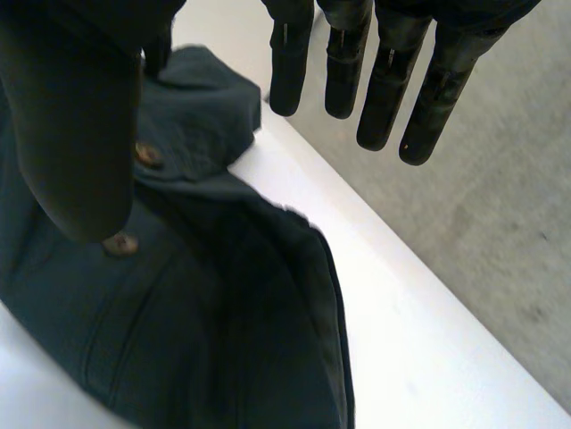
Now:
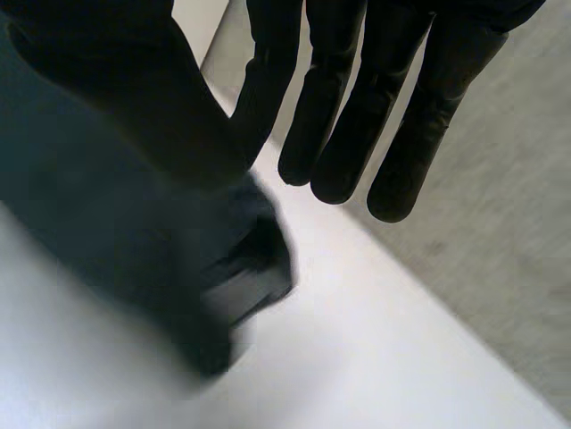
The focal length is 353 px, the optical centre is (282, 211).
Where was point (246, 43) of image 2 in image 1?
[320, 71]
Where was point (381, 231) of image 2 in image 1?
[462, 286]
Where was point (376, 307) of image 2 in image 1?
[475, 380]
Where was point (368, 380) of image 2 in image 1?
out of view
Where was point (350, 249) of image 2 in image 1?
[431, 302]
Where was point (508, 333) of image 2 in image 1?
out of view
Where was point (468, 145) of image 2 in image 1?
out of view
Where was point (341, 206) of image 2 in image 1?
[414, 251]
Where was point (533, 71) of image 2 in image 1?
out of view
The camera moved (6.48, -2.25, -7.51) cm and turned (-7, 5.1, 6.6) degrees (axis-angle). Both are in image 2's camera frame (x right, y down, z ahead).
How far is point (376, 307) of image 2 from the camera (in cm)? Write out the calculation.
In image 1: (475, 380)
Lens distortion: small
Corrected for the turn = (475, 380) rotated by (7, -5.1, -6.6) degrees = (443, 305)
Shift in x = 443 - 376 = 67 px
Pixels from centre = 443 - 282 = 161 px
Depth = (focal length · move right - pixels from centre · move ahead) / shift = (353 · 6.48 - 161 · (-7.51)) / 67 = (2287.44 - (-1209.11)) / 67 = 3496.55 / 67 = 52.2 cm
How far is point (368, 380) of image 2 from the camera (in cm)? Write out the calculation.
In image 1: out of view, so can't triangulate
Depth ≈ 38.3 cm
